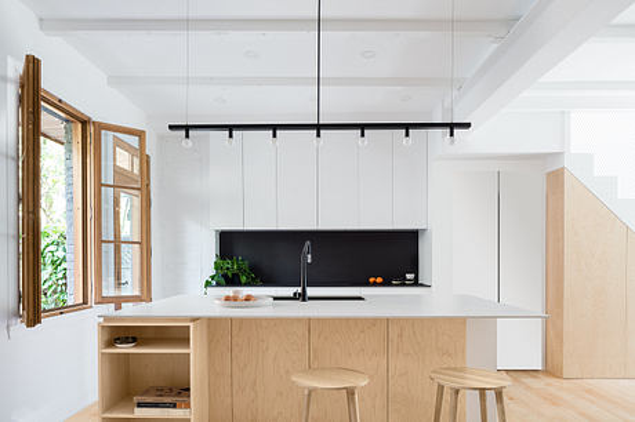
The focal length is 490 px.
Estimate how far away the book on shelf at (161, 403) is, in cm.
269.9
